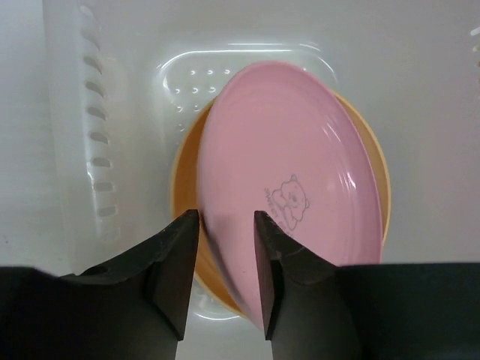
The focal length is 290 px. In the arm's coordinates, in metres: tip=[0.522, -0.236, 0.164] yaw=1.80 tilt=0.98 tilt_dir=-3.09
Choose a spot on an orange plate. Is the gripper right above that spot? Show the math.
Orange plate: pixel (183, 187)
Going straight down, the gripper lands at: (221, 214)
Gap right in the picture ≈ -0.019 m
Gap up in the picture ≈ 0.019 m
Picture right, in the arm's axes = (cos(yaw), sin(yaw)) = (cos(1.80), sin(1.80)) = (-0.227, 0.974)
Picture up, in the arm's axes = (-sin(yaw), cos(yaw)) = (-0.974, -0.227)
Move = gap right × picture right + gap up × picture up = -0.019 × (-0.227, 0.974) + 0.019 × (-0.974, -0.227) = (-0.014, -0.023) m
New position = tip + move = (0.522, -0.236) + (-0.014, -0.023) = (0.508, -0.259) m
Length of the move = √((-0.014)² + (-0.023)²) = 0.027 m
Lined up (within 0.02 m)? 0.027 ≥ 0.02, so no
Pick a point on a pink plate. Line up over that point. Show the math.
Pink plate: pixel (292, 165)
Going straight down, the gripper lands at: (221, 214)
Gap right in the picture ≈ 0.063 m
Gap up in the picture ≈ 0.036 m
Picture right, in the arm's axes = (cos(yaw), sin(yaw)) = (cos(1.80), sin(1.80)) = (-0.227, 0.974)
Picture up, in the arm's axes = (-sin(yaw), cos(yaw)) = (-0.974, -0.227)
Move = gap right × picture right + gap up × picture up = 0.063 × (-0.227, 0.974) + 0.036 × (-0.974, -0.227) = (-0.049, 0.053) m
New position = tip + move = (0.522, -0.236) + (-0.049, 0.053) = (0.473, -0.183) m
Length of the move = √((-0.049)² + 0.053²) = 0.072 m
Lined up already (within 0.02 m)? 0.072 ≥ 0.02, so no
